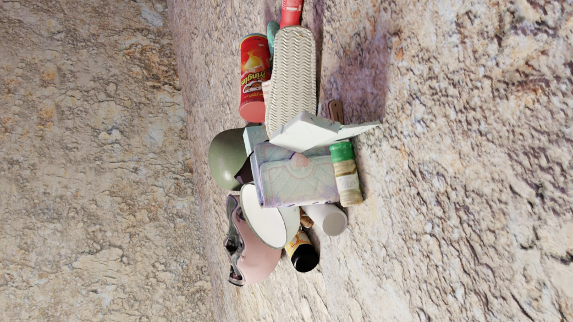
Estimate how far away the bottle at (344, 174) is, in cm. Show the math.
Opposite edges: (339, 141), (353, 205)
Actual size parallel to the image plane: about 11.3 cm
Apparent size = sqrt((353 - 339)^2 + (205 - 141)^2) = 66 px
Focal length: about 500 px
Distance from the camera = focal length * actual size / apparent size = 500 * 11.3 / 66 = 85.6 cm
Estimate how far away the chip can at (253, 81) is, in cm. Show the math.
Opposite edges: (256, 33), (254, 122)
Actual size parallel to the image plane: about 21.6 cm
Apparent size = sqrt((256 - 254)^2 + (122 - 33)^2) = 89 px
Distance from the camera = focal length * actual size / apparent size = 500 * 21.6 / 89 = 121.3 cm
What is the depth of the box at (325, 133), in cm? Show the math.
Opposite edges: (279, 146), (376, 121)
Actual size parallel to the image plane: about 16.9 cm
Apparent size = sqrt((376 - 279)^2 + (146 - 121)^2) = 100 px
Distance from the camera = focal length * actual size / apparent size = 500 * 16.9 / 100 = 84.5 cm
